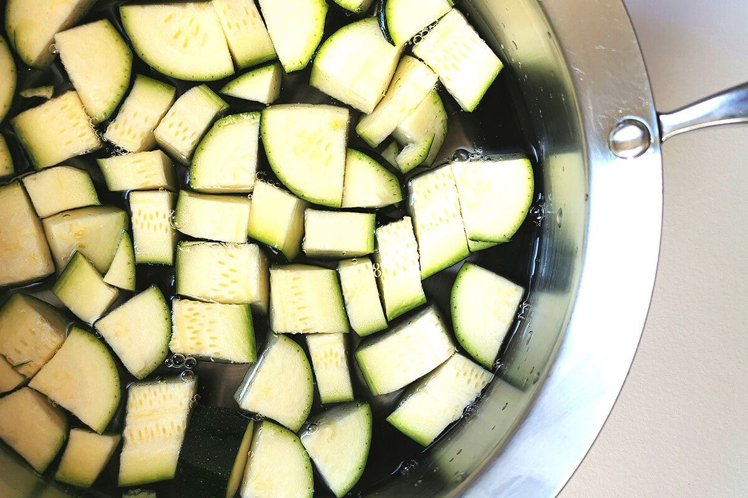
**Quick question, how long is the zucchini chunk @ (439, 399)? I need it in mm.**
32 millimeters.

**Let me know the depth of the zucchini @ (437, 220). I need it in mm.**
216 millimeters.

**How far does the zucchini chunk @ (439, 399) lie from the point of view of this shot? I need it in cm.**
21.9 centimeters.

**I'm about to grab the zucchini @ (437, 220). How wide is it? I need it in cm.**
1.5 centimeters.

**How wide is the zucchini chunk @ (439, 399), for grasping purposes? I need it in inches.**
0.7 inches.

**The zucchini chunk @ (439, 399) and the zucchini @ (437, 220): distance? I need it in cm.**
5.5 centimeters.

